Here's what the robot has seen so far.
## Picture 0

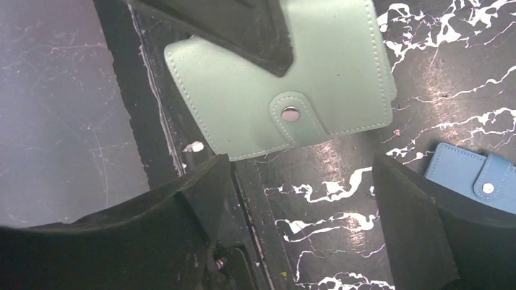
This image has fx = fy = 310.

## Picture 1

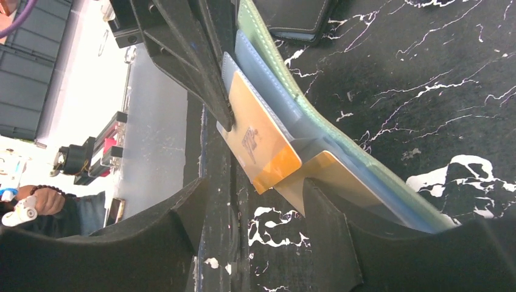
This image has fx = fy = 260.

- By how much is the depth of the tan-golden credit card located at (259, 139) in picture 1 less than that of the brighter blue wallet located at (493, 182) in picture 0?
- 0.139 m
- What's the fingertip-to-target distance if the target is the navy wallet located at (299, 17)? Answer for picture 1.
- ~0.203 m
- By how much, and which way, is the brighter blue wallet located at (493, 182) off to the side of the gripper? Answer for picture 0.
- 0.170 m to the right
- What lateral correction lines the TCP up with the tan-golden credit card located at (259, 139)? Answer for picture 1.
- 0.002 m to the right
